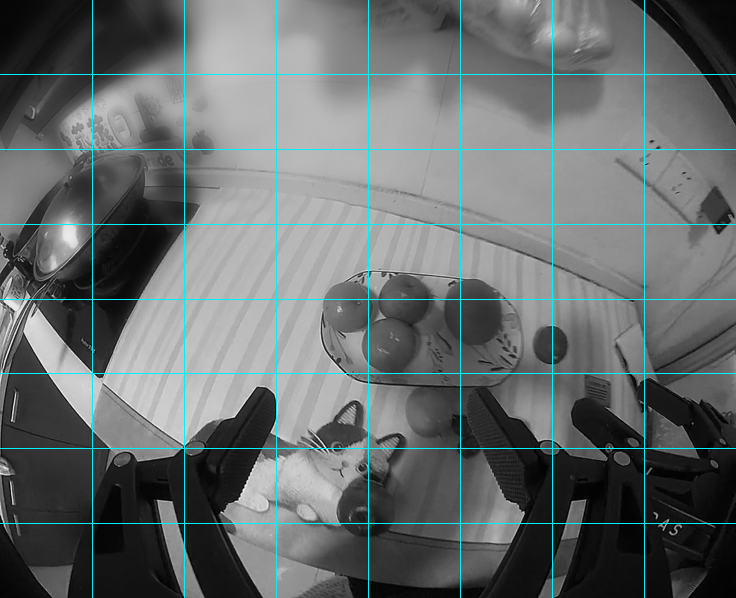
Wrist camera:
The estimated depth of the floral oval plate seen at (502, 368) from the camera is 345 mm.
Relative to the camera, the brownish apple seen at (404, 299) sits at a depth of 334 mm.
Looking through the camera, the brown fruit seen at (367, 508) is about 236 mm away.
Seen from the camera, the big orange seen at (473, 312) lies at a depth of 322 mm.
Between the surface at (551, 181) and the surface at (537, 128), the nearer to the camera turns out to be the surface at (537, 128).
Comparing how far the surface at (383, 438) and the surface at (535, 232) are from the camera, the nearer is the surface at (383, 438).
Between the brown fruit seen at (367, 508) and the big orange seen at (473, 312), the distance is 251 mm.
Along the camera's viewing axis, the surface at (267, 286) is 409 mm out.
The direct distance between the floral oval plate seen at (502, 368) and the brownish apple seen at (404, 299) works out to 165 mm.
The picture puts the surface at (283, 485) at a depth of 286 mm.
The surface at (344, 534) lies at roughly 261 mm from the camera.
